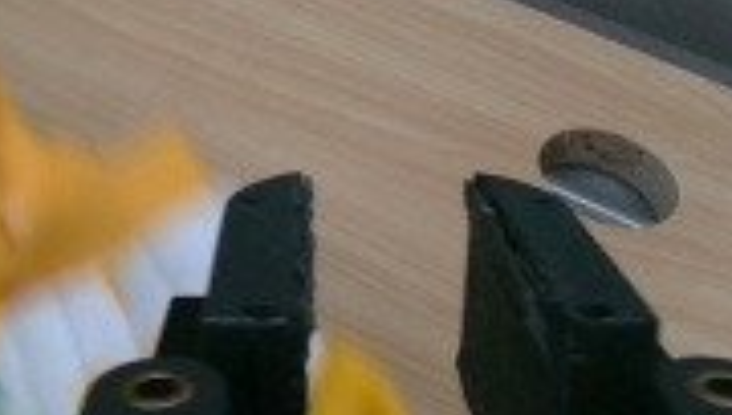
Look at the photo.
Q: If I drew a straight line from pixel (136, 115) to pixel (636, 115), how long would it be? In mm, please. Format: JSON
A: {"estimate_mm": 185}
Q: is pixel (636, 115) closer than 200mm to the camera
Format: JSON
A: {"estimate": false}
Q: What's the range from the camera to pixel (282, 156)? In mm, please. Format: JSON
A: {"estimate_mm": 293}
Q: Can you tell how far pixel (359, 120) is from the camera? In mm, please. Format: JSON
A: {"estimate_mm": 311}
Q: Length of the straight line joining pixel (494, 54) and pixel (359, 120)? In mm, please. Format: JSON
A: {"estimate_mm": 74}
Q: How much greater is the camera distance to pixel (494, 54) than to pixel (266, 156)? In mm, please. Format: JSON
A: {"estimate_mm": 62}
Q: Tell me the distance between the camera and pixel (713, 67). In mm, please. Format: JSON
A: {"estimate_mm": 1356}
